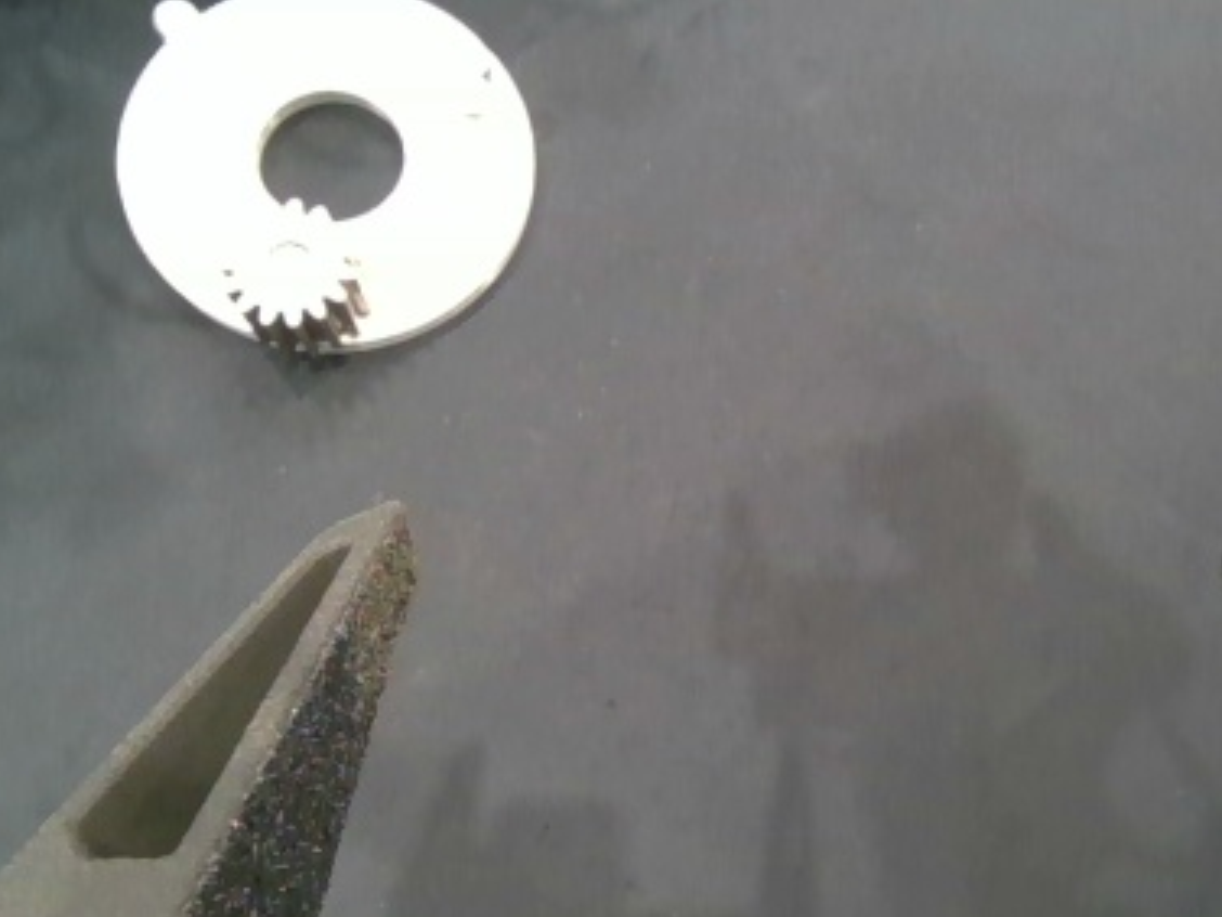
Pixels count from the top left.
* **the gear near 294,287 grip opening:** 4 centimetres
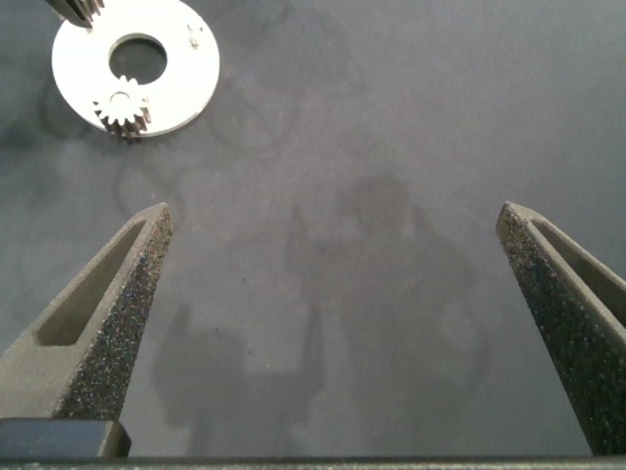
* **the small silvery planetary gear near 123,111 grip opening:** 4 centimetres
